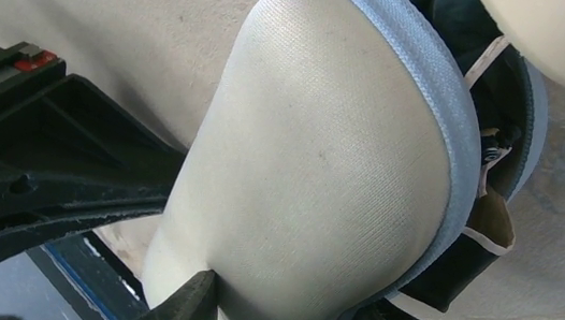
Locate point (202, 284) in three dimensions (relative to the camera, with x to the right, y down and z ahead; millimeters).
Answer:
(-21, 32, 123)

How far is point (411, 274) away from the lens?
0.320 feet

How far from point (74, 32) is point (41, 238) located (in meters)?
0.12

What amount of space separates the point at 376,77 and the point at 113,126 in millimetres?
161

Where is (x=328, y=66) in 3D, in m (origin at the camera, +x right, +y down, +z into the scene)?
(0.009, -0.018, 0.087)

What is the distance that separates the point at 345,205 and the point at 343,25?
0.03 meters

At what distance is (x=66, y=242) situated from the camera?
1.223 ft

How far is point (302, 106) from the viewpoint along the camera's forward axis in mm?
91

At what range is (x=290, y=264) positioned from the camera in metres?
0.11

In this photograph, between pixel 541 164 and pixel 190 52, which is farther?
pixel 190 52

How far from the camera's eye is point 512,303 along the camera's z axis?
0.496 ft

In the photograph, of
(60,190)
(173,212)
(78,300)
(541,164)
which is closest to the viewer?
(541,164)

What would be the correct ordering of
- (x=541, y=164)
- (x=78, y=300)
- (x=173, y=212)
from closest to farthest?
(x=541, y=164) → (x=173, y=212) → (x=78, y=300)

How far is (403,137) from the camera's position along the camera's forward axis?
0.274 feet

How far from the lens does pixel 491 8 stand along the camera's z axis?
69 mm

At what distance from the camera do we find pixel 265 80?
96mm

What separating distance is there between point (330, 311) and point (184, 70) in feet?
0.43

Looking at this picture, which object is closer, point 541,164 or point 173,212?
point 541,164

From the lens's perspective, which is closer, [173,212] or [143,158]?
[173,212]

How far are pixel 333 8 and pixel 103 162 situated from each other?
0.14 m

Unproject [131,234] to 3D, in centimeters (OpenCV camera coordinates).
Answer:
(-9.8, 4.8, 30.4)

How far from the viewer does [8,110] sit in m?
0.18

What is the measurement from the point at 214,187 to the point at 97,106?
0.376ft
